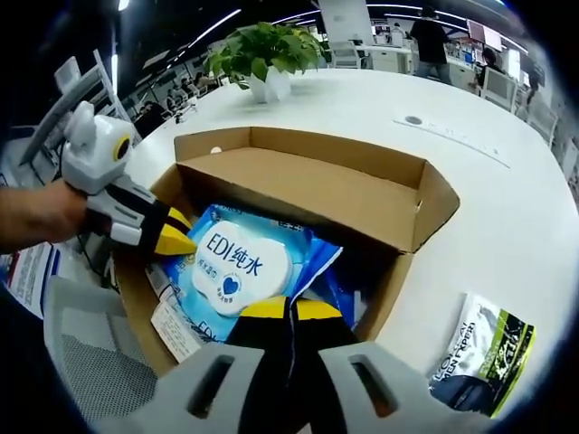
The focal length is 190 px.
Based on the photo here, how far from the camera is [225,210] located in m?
0.192

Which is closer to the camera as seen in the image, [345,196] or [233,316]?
[233,316]

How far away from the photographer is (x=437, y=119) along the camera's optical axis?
305mm

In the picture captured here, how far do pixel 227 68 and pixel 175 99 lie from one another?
5.938 meters

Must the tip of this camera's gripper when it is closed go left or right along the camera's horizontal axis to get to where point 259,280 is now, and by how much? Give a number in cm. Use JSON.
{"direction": "left", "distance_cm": 3.4}

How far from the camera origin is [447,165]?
8.68 inches

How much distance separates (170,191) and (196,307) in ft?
0.586

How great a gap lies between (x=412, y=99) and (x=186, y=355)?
0.689 meters

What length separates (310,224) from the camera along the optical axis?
13.1 centimetres

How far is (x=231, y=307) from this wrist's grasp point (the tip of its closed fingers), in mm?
58

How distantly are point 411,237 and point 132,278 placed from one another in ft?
0.913

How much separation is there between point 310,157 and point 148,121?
272.2 centimetres

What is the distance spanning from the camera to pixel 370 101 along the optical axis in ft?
1.353

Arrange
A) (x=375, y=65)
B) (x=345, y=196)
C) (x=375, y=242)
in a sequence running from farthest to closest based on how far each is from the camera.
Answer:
(x=375, y=65) > (x=345, y=196) > (x=375, y=242)

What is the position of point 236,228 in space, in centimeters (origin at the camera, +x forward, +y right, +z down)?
(17.3, -5.0, 1.4)

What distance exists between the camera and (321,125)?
1.221 feet

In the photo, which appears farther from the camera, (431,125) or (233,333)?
(431,125)

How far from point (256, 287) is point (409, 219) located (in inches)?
4.86

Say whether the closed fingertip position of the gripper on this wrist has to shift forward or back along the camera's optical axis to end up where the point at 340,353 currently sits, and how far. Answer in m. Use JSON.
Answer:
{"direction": "back", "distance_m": 0.075}

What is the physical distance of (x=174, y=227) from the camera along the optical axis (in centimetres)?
19.0

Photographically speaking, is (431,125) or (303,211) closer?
(303,211)

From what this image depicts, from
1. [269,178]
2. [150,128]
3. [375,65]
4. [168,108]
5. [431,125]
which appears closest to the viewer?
[269,178]

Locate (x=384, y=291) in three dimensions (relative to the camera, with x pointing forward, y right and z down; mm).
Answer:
(84, 48, 40)

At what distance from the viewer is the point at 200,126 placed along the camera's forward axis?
0.643 meters

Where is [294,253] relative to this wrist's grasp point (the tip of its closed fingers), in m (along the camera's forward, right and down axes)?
(0.012, -0.008, -0.026)

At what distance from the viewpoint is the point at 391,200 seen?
153 mm

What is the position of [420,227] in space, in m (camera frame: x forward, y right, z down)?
(0.099, 0.081, 0.008)
